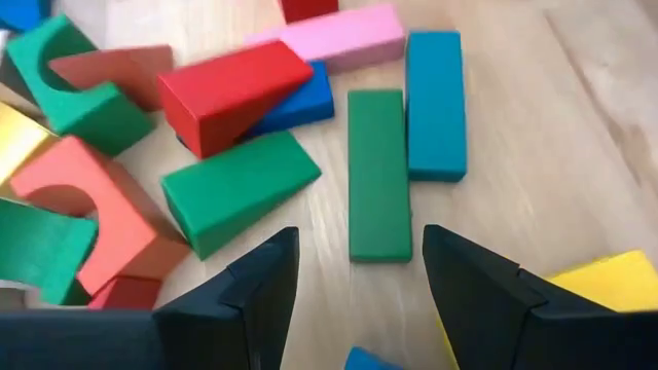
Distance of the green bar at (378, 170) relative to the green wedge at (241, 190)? Approx. 5.6 cm
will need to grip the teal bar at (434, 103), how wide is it Approx. 2.6 cm
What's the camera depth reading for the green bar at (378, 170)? Approx. 13.5 cm
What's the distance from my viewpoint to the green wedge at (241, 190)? Approx. 13.4 cm
